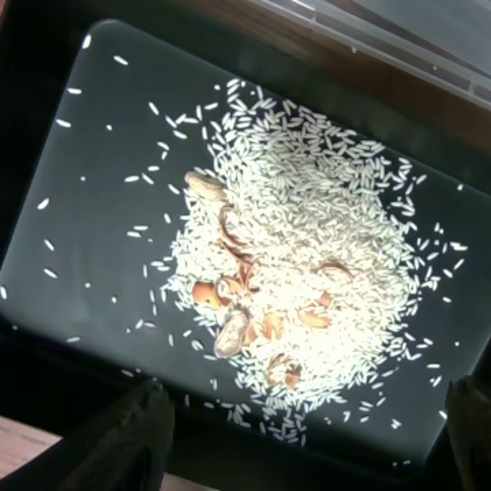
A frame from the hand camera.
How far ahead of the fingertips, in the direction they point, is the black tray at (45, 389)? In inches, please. 3 in
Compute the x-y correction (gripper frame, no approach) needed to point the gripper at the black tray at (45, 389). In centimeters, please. left 12 cm, then down 8 cm
